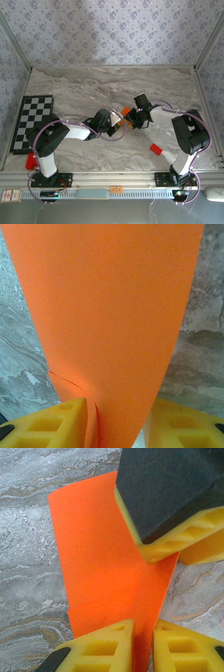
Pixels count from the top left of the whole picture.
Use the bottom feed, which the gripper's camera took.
Q1. If the jaws kept going straight ahead, would they pass within 0.6 in of the paper at pixel <105, 551>? Write 1 for yes and 0 for no.
A1. 0

Q2. How far forward along the approach axis does the paper at pixel <105, 551> sit relative to the gripper's fingertips? Round it.
A2. About 2 in along the axis.

